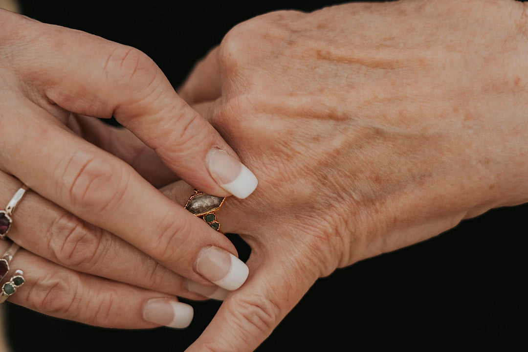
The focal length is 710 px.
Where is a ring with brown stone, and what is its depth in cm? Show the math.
Position in the image: (205, 207)
Edges: (192, 194), (219, 223)
Size in the image = sqrt((219 - 192)^2 + (223 - 194)^2) = 40 px
Actual size ≈ 1.1 cm
Depth = focal length * actual size / size in the image = 710 * 1.1 / 40 = 19.5 cm
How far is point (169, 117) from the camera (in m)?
0.189
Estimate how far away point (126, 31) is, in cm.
25.3
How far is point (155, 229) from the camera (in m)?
0.188
